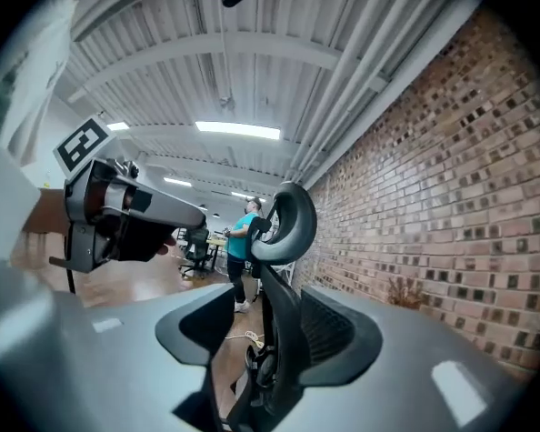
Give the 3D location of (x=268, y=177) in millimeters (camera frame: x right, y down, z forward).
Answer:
(-39, -1135, 4001)

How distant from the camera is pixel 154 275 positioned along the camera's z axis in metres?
1.837

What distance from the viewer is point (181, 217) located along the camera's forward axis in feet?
0.410

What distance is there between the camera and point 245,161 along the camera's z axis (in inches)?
138.88

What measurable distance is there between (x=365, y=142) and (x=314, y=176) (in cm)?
154.2

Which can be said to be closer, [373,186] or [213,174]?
[373,186]

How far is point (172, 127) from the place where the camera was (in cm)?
231.3

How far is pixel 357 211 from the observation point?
1167 millimetres

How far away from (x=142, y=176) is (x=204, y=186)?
2300 mm

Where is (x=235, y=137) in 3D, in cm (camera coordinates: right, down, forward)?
(-68.9, -155.7, 248.0)

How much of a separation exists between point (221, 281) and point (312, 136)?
131.49 inches

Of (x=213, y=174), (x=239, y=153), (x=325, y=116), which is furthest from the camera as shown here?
(x=213, y=174)

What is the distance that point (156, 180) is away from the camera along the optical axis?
4310mm

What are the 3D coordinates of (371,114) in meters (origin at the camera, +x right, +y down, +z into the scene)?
(1.059, -1.064, 1.058)

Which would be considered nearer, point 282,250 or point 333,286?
point 282,250

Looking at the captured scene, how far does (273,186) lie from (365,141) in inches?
117.04

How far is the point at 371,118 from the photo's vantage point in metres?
1.058

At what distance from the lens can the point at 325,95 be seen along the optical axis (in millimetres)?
1092

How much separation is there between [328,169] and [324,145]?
429 mm

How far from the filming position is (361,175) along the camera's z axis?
120.2 cm

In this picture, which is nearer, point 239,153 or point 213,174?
point 239,153

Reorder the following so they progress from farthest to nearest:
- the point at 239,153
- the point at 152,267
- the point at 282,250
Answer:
the point at 239,153 → the point at 152,267 → the point at 282,250

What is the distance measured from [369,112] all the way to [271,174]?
10.075 feet
